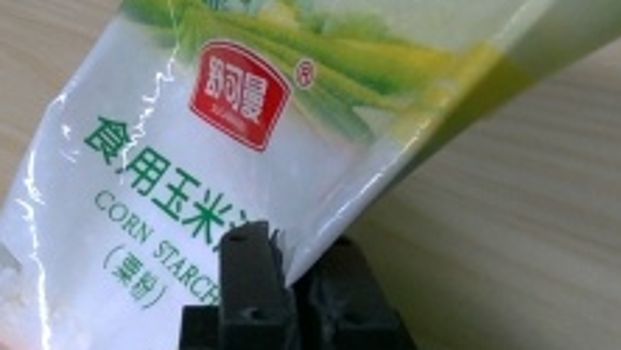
Operator: Tell me: the spot at (12, 88) or the spot at (566, 239), which is nearer the camera? Tell me briefly.
Robot: The spot at (566, 239) is nearer the lens.
Operator: Please determine whether the spot at (269, 315) is closer to the camera than the spot at (597, 334). True or false?
Robot: True
Operator: Identify the one closer to the camera: the spot at (518, 340) or the spot at (591, 152). Tell me briefly.
Robot: The nearer one is the spot at (518, 340).
